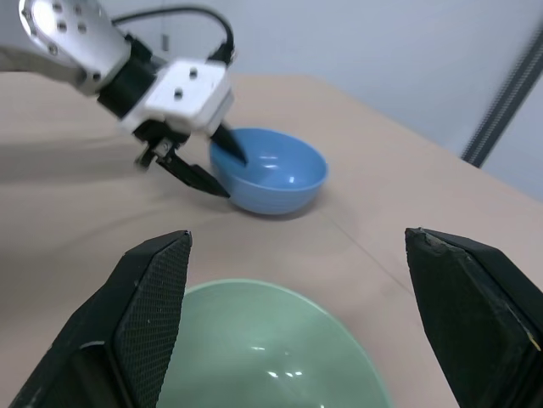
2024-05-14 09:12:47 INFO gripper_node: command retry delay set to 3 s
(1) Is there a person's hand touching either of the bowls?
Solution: No, no hand is visible.
(2) Estimate the real-world distance between the blue bowl near (277, 174) and the green bowl near (262, 348).
Solution: A straight line from the blue bowl near (277, 174) to the green bowl near (262, 348) would be 0.221 metres long.
(3) what depth is the surface at (203, 112) at
Solution: The z-distance from the camera to the surface at (203, 112) is 0.233 metres.
(4) How far is the surface at (269, 182) located from the surface at (489, 89)?
Solution: The direct distance between the surface at (269, 182) and the surface at (489, 89) works out to 0.708 metres.
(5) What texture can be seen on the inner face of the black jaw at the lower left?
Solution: A fine, bumpy grid-like texture
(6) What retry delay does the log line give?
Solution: The retry delay is 3 s.
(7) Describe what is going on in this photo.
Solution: Two bowls, one blue and one pale green, sit on a light tan tabletop. A white and black robot arm reaches in from the upper left with its gripper at the blue bowl, while the black jaws of the gripper nearest the camera frame the green one. A plain pale wall is in the background.
